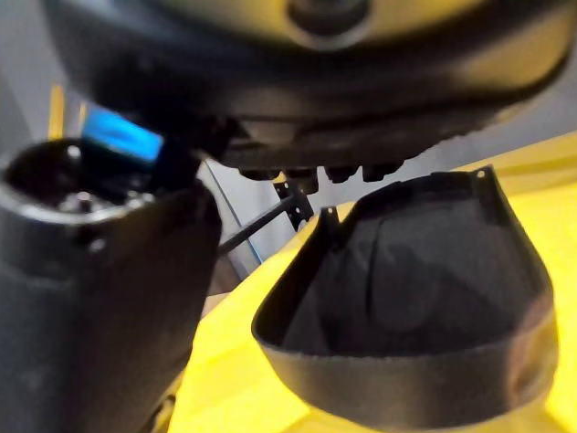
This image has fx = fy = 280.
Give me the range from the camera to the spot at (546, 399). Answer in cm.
9.4 cm
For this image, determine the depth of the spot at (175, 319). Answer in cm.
6.2 cm
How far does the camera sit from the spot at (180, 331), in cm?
6.5 cm
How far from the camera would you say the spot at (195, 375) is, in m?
0.218 m
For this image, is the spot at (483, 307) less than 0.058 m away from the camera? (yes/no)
no
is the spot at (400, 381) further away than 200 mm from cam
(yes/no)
no
